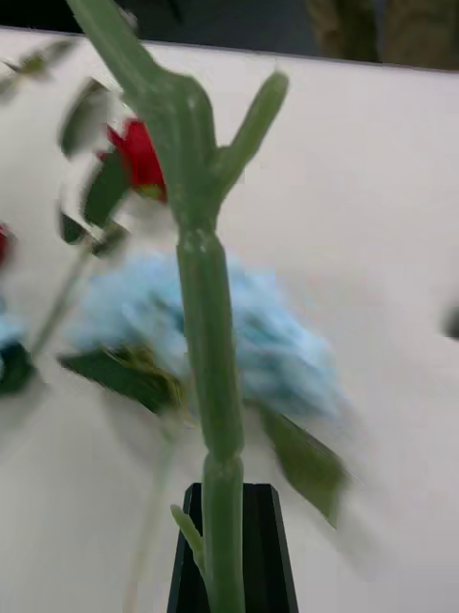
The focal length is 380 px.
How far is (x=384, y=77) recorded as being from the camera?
33.5 cm

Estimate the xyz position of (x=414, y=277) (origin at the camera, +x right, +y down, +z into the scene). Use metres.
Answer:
(0.132, -0.021, 0.259)

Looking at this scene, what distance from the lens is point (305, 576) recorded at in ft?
0.708

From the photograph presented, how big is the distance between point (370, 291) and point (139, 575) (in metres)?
0.249

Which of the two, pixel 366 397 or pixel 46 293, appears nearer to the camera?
pixel 366 397

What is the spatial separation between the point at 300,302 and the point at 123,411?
163mm

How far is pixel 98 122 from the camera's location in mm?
464

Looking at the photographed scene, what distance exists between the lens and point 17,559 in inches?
11.10

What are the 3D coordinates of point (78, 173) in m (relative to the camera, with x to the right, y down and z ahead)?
(-0.171, -0.157, 0.438)

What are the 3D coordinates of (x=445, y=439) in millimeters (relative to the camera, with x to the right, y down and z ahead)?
(129, 77, 217)

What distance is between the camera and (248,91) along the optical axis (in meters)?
0.390

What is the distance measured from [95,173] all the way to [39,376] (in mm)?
188

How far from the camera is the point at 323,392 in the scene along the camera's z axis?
0.811 ft

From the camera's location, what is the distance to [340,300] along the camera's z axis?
27.1 centimetres

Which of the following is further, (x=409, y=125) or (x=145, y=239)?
(x=145, y=239)

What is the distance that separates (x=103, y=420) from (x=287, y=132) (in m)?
0.302

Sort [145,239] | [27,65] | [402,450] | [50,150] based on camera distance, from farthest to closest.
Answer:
[27,65]
[50,150]
[145,239]
[402,450]

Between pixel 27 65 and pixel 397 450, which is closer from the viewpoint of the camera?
pixel 397 450

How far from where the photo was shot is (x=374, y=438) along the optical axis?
0.230m

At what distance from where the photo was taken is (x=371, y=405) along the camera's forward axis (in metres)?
0.238

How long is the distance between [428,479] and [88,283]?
1.032 feet

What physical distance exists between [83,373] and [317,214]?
22.0 centimetres

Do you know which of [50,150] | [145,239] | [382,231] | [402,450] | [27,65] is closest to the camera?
[402,450]
